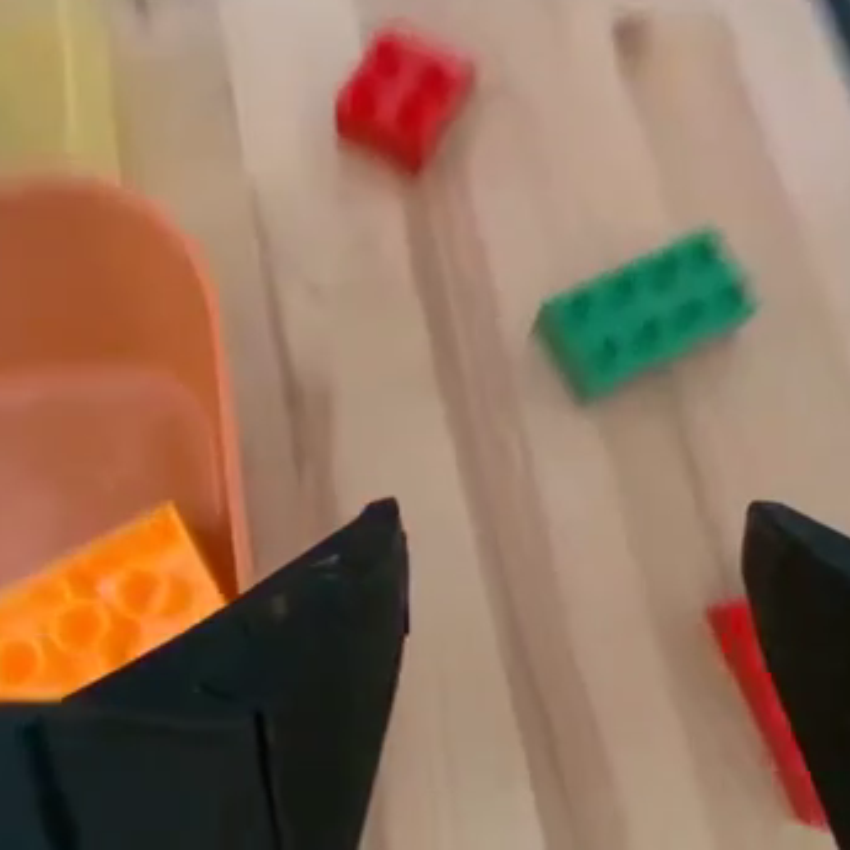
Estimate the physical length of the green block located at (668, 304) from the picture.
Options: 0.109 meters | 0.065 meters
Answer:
0.065 meters
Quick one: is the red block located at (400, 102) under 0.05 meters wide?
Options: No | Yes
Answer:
Yes
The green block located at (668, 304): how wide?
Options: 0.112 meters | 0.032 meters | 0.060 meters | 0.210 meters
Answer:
0.032 meters
